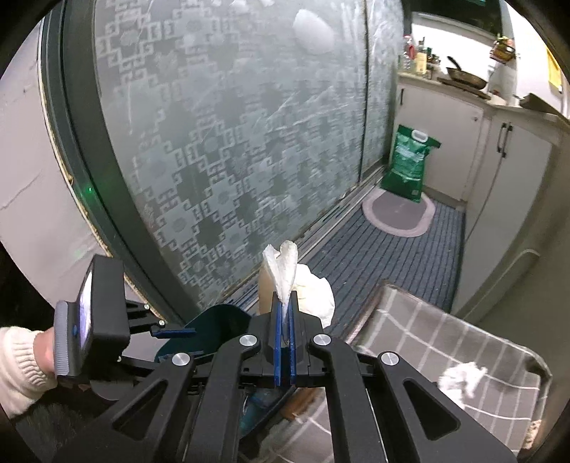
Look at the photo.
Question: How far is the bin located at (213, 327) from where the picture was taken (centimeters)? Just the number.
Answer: 42.5

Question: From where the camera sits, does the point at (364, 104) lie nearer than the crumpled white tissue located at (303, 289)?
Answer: nope

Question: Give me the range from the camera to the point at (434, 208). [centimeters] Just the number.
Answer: 108.4

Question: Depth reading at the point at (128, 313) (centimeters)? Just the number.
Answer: 19.1

